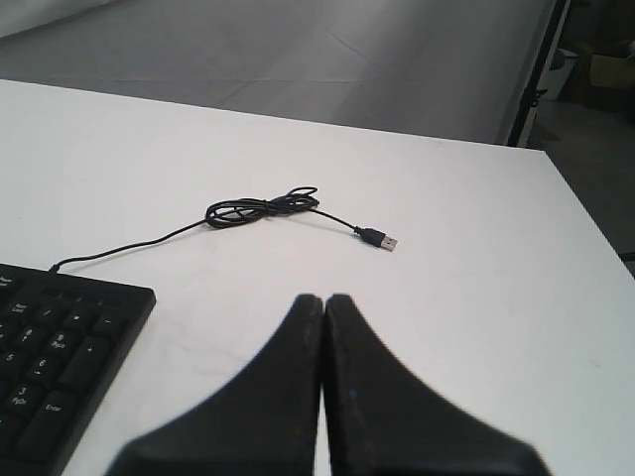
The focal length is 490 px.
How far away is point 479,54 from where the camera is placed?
3.290 feet

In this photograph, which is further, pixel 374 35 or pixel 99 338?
pixel 374 35

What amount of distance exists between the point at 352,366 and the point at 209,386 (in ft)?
0.772

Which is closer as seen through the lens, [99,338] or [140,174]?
[99,338]

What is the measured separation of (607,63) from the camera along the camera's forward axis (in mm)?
2709

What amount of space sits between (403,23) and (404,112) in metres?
0.182

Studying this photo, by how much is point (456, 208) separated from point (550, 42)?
0.691 m

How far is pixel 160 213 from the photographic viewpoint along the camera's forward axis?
1.423ft

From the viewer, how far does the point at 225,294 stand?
359 millimetres

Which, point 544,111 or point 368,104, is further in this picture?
point 544,111

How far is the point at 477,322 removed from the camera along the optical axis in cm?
36.4

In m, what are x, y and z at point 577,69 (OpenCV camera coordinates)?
(1.455, -0.830, 2.753)

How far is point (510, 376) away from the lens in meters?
0.325

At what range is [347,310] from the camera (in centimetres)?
10.5

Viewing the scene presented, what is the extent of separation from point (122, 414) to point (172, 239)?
0.530ft

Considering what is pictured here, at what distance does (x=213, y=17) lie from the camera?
959mm

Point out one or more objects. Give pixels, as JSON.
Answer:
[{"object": "cable", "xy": [259, 210]}]

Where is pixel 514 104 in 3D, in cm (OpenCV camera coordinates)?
(42.8, -24.7, 106.8)
